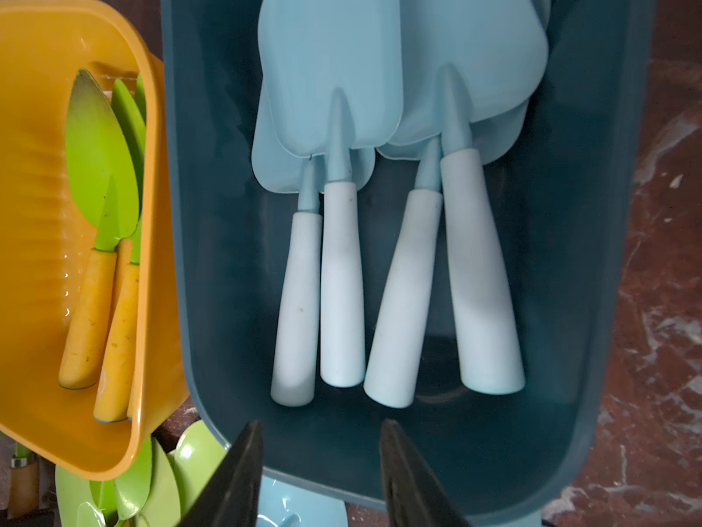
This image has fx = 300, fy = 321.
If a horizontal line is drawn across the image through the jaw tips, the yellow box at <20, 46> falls above it.
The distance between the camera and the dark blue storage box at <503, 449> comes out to 12.6 centimeters.
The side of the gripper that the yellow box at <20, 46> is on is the left.
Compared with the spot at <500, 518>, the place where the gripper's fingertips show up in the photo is higher.
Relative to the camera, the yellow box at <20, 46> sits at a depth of 18.6 centimeters.
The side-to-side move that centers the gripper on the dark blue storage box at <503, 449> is 7.7 centimeters right.
